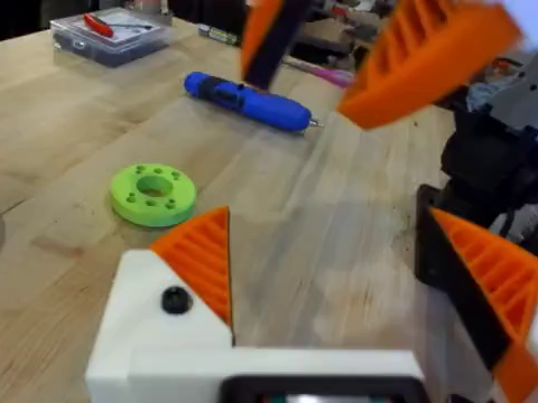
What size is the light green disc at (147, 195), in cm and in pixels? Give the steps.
True size ≈ 8.4 cm
Opposite edges: (111, 195), (195, 195)
Size in pixels = 195 − 111 = 84 px
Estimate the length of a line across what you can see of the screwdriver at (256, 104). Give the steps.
True size ≈ 22.8 cm
Opposite edges: (185, 80), (318, 125)
Size in pixels = √((318 − 185)² + (125 − 80)²) = 140 px
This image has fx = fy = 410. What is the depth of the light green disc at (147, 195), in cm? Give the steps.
Depth = focal length × true size / size in pixels = 410 × 8.4 / 84 = 41.0 cm
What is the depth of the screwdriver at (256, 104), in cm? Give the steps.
Depth = focal length × true size / size in pixels = 410 × 22.8 / 140 = 66.8 cm
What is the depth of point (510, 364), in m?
0.108
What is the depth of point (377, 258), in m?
0.441
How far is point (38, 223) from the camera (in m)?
0.379
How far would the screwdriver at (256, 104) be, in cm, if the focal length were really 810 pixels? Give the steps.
Depth = focal length × true size / size in pixels = 810 × 22.8 / 140 = 131.9 cm
